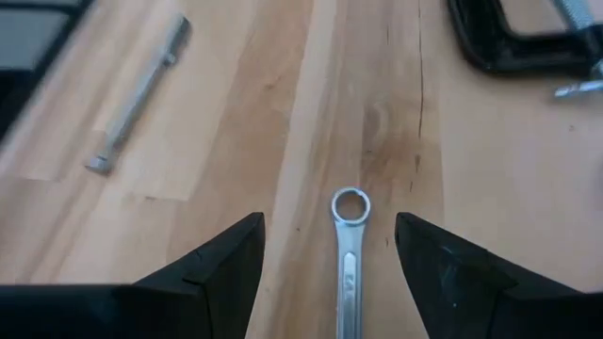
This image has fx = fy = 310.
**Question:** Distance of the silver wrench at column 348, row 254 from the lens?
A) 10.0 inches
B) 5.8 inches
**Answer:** B

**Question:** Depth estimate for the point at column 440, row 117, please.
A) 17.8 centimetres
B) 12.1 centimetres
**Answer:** A

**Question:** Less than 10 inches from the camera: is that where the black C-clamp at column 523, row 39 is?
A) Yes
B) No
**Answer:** A

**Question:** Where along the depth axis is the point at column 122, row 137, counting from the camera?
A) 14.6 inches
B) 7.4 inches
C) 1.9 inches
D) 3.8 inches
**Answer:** B

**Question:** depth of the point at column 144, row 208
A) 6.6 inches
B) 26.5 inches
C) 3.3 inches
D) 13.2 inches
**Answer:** A

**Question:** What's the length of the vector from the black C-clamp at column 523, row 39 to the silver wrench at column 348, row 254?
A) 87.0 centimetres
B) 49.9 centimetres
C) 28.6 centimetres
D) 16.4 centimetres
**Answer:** D

